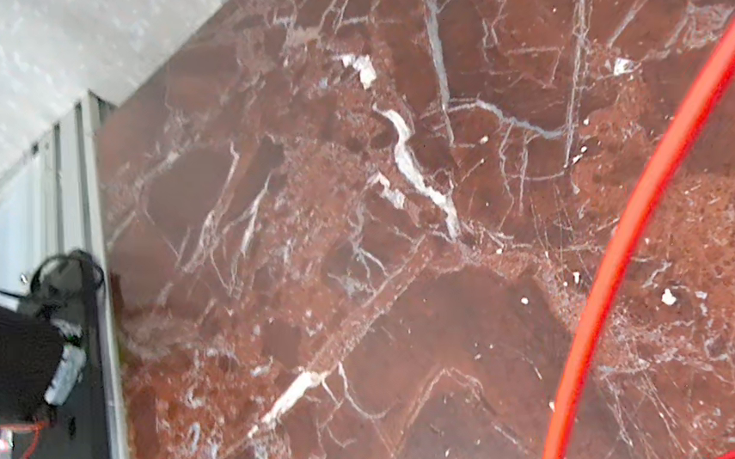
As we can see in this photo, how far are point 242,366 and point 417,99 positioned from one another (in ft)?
0.582

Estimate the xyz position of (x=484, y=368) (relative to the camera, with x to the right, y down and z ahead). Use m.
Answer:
(0.052, 0.058, 0.250)

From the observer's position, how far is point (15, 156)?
2.319ft

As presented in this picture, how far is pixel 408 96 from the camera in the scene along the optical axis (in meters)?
0.374

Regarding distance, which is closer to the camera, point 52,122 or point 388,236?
point 388,236

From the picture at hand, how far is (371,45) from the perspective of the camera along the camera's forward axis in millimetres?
425

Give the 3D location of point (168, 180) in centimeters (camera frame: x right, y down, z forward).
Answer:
(-14.0, -3.1, 50.5)

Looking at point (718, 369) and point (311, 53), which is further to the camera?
point (311, 53)

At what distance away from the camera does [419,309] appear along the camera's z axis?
29.0 cm

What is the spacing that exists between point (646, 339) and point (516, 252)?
7.7 centimetres

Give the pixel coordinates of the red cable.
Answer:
(648,186)

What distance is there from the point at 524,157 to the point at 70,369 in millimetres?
317

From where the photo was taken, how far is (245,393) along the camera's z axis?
0.340m

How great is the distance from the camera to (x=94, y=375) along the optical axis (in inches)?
16.83

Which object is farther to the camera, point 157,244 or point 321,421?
point 157,244

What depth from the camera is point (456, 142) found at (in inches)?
12.94

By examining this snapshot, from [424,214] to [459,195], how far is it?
0.87 inches

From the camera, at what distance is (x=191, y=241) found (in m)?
0.446
